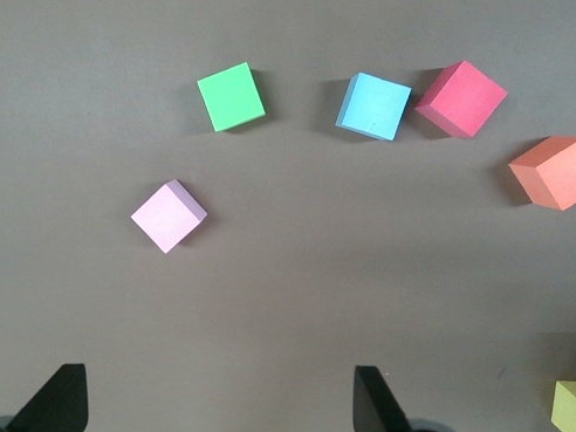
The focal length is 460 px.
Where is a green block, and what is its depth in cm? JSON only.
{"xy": [230, 93], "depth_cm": 50.9}
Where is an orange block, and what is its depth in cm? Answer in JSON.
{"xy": [561, 171], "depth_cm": 50.4}
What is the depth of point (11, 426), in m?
0.119
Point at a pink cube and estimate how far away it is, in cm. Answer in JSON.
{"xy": [461, 98], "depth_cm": 49.8}
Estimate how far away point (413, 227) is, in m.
0.586
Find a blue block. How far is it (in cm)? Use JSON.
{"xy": [376, 101], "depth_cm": 50.3}
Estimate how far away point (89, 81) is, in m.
0.573
